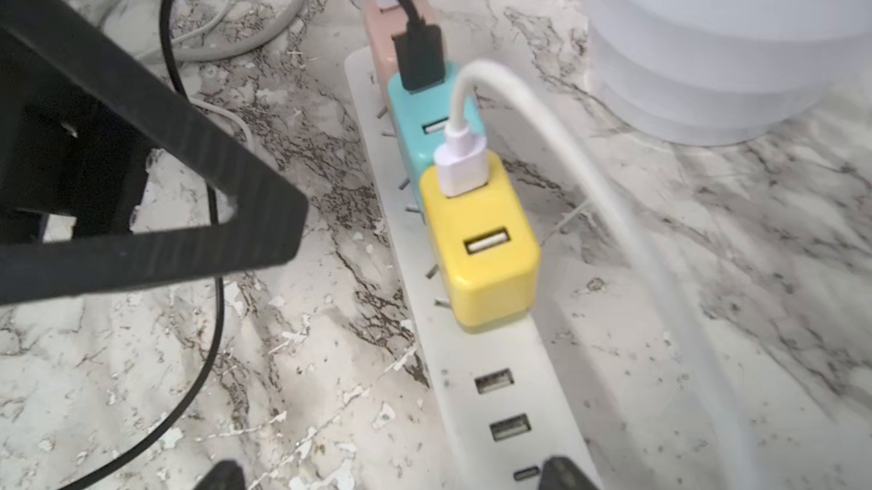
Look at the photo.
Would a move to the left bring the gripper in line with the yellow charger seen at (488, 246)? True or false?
False.
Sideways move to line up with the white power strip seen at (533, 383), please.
Right 2.0 inches.
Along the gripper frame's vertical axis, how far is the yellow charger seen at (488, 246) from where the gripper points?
Up 1.2 inches.
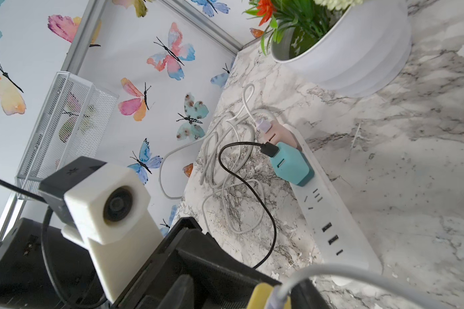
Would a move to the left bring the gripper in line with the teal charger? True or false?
False.
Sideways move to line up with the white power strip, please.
Right 3.9 inches.
